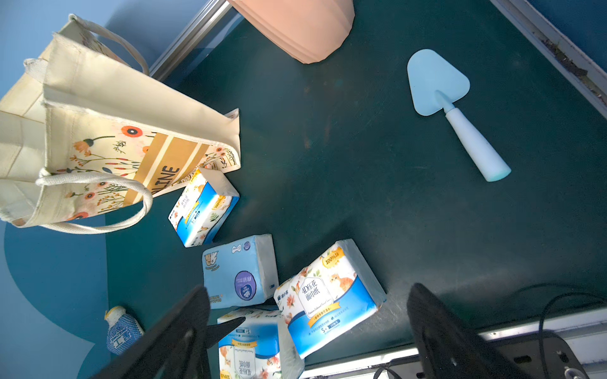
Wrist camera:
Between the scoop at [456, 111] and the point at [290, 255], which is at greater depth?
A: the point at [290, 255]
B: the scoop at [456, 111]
A
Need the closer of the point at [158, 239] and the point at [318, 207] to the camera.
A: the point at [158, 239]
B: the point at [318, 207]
B
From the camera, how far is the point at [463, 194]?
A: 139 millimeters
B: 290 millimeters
B
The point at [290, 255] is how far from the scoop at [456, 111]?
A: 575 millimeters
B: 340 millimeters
B
